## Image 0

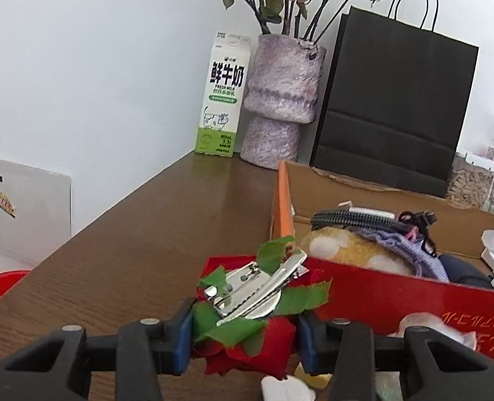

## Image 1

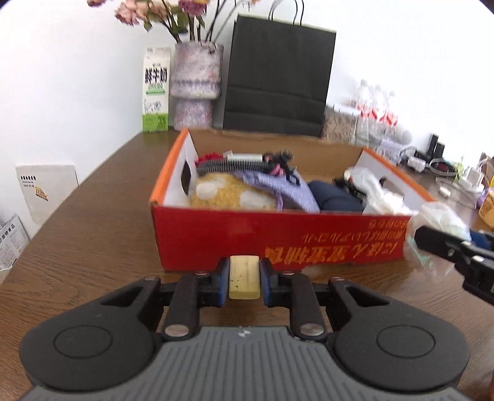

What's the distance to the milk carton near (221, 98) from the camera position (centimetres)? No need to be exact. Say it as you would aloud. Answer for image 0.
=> sixty-four centimetres
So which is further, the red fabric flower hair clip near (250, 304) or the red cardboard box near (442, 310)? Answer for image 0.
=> the red cardboard box
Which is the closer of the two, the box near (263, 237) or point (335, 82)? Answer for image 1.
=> the box near (263, 237)
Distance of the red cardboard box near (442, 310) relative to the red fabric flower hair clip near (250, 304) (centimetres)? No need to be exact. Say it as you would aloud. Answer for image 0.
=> sixteen centimetres
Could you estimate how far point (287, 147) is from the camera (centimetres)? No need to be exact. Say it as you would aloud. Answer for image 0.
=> sixty-five centimetres
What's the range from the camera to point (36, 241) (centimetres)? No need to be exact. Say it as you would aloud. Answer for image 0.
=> ninety-five centimetres
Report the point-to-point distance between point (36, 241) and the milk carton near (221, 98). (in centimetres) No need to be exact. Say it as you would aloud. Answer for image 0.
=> seventy-three centimetres
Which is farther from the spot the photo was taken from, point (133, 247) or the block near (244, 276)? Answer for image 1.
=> point (133, 247)
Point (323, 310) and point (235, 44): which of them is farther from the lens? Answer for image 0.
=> point (235, 44)
